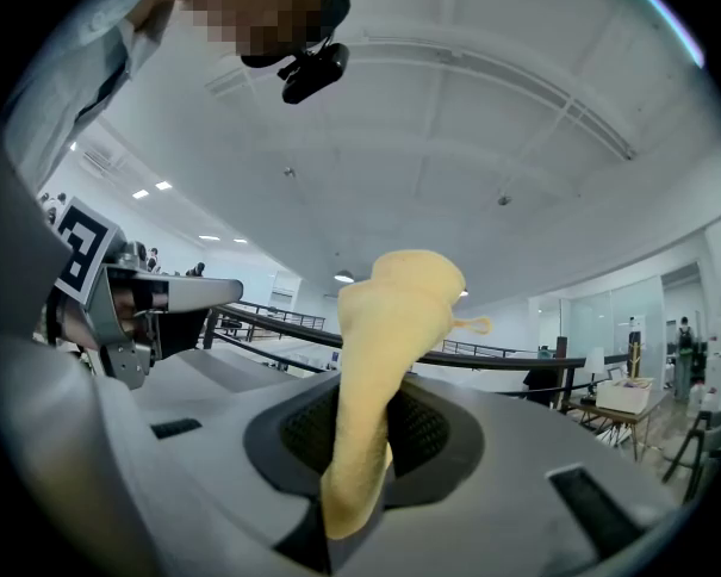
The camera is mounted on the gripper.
| depth reading for point (460, 125) | 5ft |
| depth reading for point (423, 140) | 6ft |
| depth reading for point (284, 159) | 9ft |
| depth reading for point (516, 286) | 10ft |
| depth reading for point (232, 227) | 9ft |
| depth reading for point (520, 308) | 11ft |
